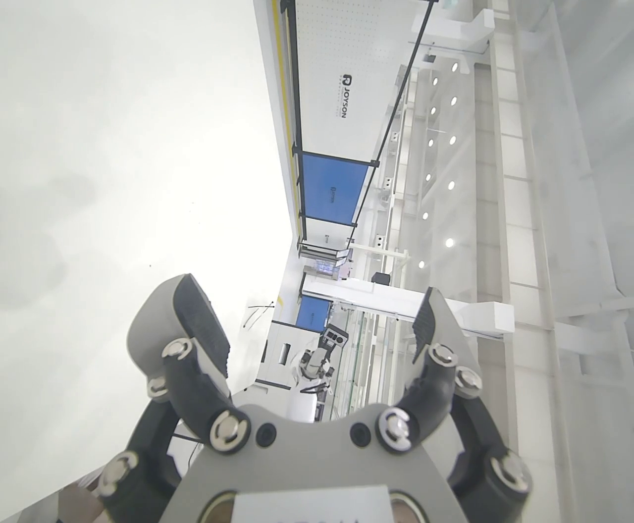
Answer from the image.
(1) Tell me the distance from the viewpoint to pixel <351, 144>.
A. 11 feet
B. 7 feet
Solution: B.
(2) Tell me which of pixel <426, 181> and pixel <372, 137> is more distant from the lens.
A. pixel <426, 181>
B. pixel <372, 137>
Solution: A.
(3) Can you tell me whether pixel <164, 27> or pixel <261, 488> is closer to the camera?
A. pixel <261, 488>
B. pixel <164, 27>
Solution: A.
(4) is pixel <165, 101> closer than 0.28 feet to the camera
A. Yes
B. No
Solution: B.
(5) From this vantage point, how far off is pixel <526, 389>?
A. 13 feet
B. 7 feet
C. 21 feet
Solution: B.
